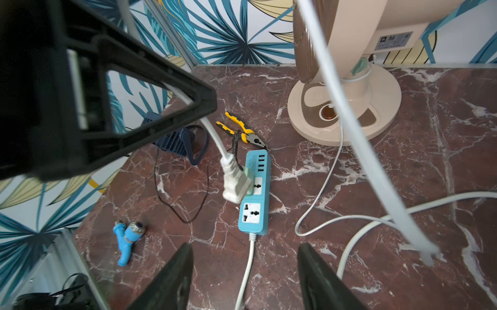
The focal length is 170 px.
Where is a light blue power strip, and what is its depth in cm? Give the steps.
Location: (254, 207)
Opposite edges: (252, 232), (257, 149)
Size in pixels = √((257 - 252)² + (232 - 149)²) = 83 px
Actual size ≈ 15.8 cm
Distance from the camera = focal length · actual size / size in pixels = 170 · 15.8 / 83 = 32.4 cm
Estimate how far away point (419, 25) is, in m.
0.236
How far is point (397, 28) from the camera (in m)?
0.240
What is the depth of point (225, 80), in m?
0.614
